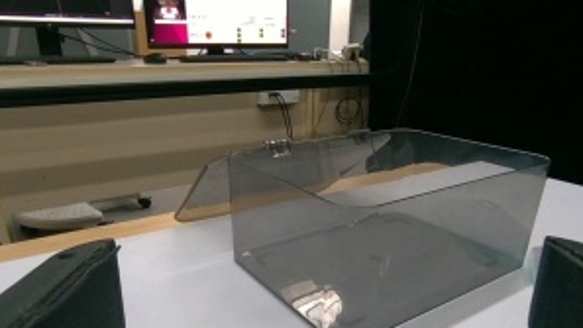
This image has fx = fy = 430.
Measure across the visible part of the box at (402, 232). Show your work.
True size ≈ 25.3 cm
Endpoints: (233, 247), (533, 222)
Apparent size = √((533 − 233)² + (247 − 222)²) = 301 px
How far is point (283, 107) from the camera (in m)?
1.663
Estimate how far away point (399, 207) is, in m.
0.255
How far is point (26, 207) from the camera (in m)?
1.329
